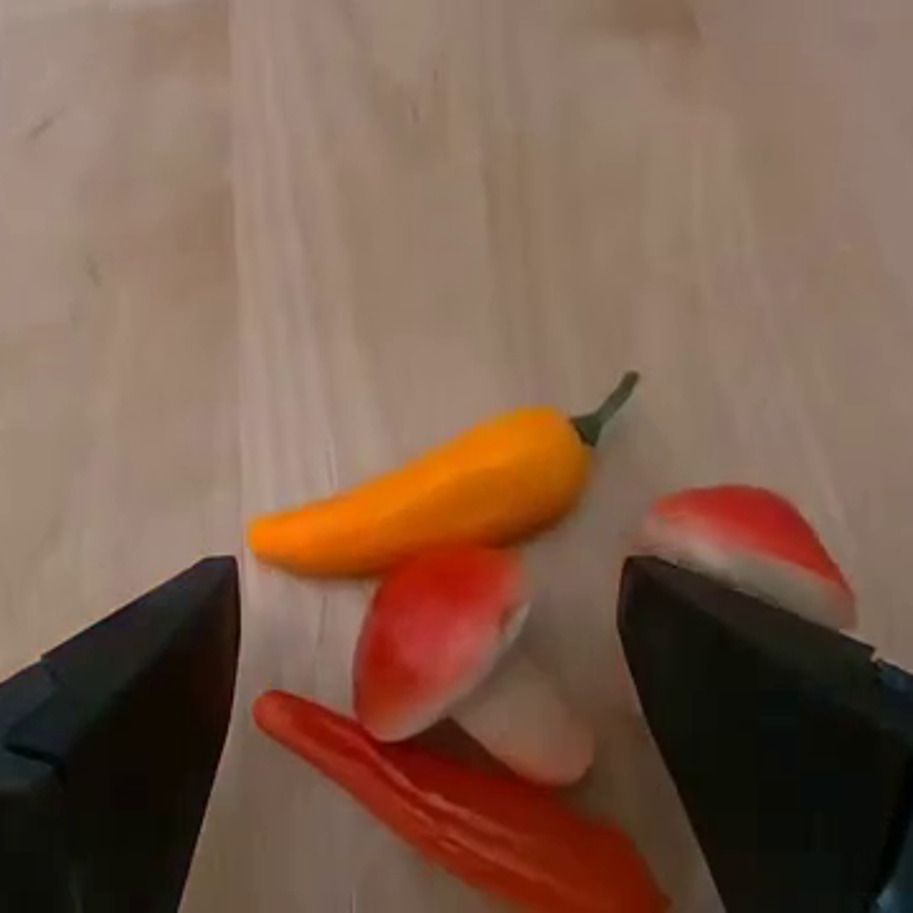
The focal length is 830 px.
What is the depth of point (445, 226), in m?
0.148
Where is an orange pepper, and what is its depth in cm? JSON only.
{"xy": [434, 495], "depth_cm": 11.9}
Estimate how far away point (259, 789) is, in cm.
11.7
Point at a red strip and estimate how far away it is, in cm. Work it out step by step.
Position in the image: (460, 810)
Opposite edges: (432, 861), (481, 764)
Size in the image = sqrt((481 - 432)^2 + (861 - 764)^2) = 109 px
Real size ≈ 1.4 cm
Depth = focal length * real size / size in the image = 830 * 1.4 / 109 = 10.7 cm
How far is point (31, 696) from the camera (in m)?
0.067
